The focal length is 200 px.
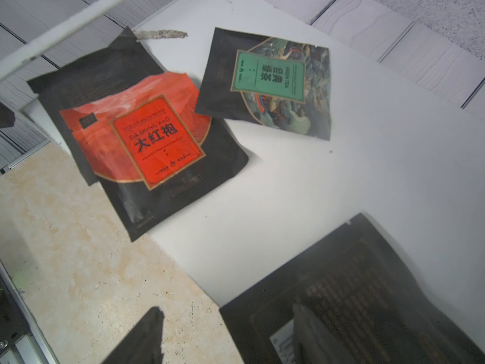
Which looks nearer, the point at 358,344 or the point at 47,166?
the point at 358,344

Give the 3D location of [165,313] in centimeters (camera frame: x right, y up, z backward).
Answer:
(-14.8, -23.7, -37.1)

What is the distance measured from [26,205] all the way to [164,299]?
0.381 metres

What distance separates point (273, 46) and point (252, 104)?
0.183 feet

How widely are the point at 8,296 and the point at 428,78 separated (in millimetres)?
843

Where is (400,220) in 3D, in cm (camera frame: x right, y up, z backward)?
(8.8, -2.0, -11.9)

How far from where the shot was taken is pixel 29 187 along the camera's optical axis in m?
0.448

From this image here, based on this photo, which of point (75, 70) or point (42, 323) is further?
point (42, 323)

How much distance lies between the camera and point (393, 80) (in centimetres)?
16.0

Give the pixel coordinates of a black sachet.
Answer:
(367, 277)

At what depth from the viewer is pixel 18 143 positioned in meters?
0.475

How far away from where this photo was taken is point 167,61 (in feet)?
0.517

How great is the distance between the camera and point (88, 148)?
120mm

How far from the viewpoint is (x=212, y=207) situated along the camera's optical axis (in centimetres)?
11.5

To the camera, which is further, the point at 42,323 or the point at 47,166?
the point at 47,166

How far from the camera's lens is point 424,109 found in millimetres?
151

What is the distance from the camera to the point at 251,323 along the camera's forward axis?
0.092 metres

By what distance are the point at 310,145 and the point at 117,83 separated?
0.138m
